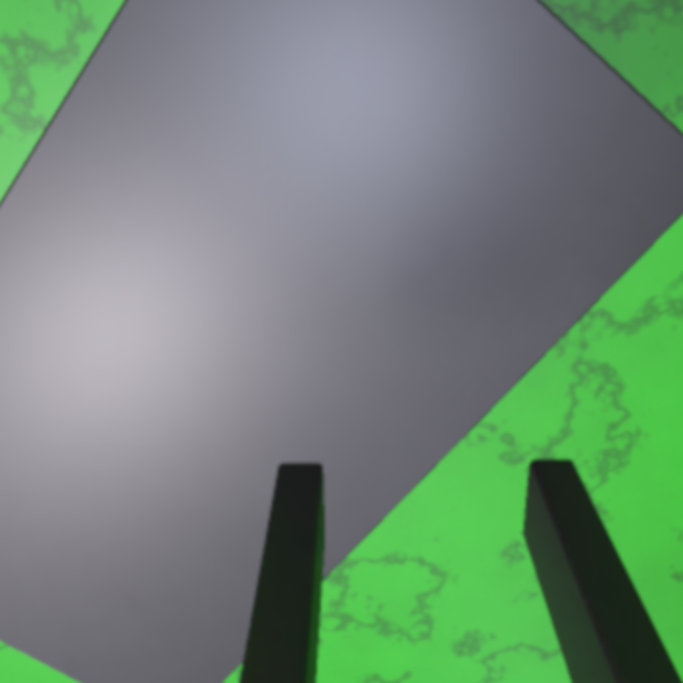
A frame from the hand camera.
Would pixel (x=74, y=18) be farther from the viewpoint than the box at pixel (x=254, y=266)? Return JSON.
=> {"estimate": true}
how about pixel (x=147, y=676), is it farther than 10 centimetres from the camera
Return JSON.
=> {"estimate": true}
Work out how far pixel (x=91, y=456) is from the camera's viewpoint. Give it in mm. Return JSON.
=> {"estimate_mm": 166}
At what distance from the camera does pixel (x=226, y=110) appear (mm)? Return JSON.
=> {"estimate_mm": 133}
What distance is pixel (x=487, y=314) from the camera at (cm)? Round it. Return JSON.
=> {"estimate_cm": 15}
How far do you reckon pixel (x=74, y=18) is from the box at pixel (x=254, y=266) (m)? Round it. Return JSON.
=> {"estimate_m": 0.10}
